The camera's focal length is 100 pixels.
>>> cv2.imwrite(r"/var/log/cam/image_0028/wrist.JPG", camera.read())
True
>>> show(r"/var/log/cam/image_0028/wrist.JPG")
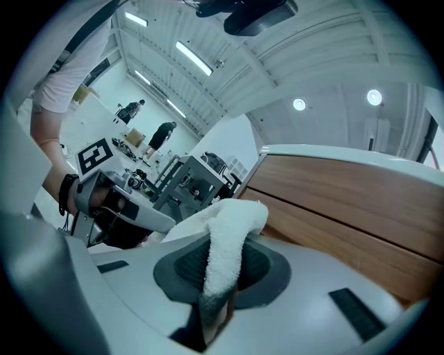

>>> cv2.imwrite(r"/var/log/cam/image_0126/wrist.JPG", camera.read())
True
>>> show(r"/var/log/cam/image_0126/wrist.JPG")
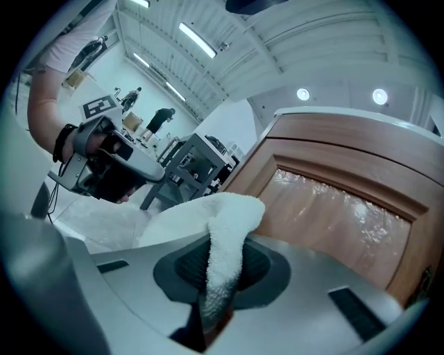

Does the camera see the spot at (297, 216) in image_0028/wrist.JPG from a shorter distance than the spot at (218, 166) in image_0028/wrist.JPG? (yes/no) yes
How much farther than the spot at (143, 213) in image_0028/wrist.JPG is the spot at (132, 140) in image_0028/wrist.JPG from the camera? By about 3853 mm.
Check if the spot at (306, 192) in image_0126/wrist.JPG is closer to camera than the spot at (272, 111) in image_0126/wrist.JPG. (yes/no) yes
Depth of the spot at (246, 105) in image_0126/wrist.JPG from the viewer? Around 3767 mm.
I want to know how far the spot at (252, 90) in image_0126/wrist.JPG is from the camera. The spot at (252, 90) in image_0126/wrist.JPG sits about 2080 mm away.
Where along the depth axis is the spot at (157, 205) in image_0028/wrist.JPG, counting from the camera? The depth is 778 mm.
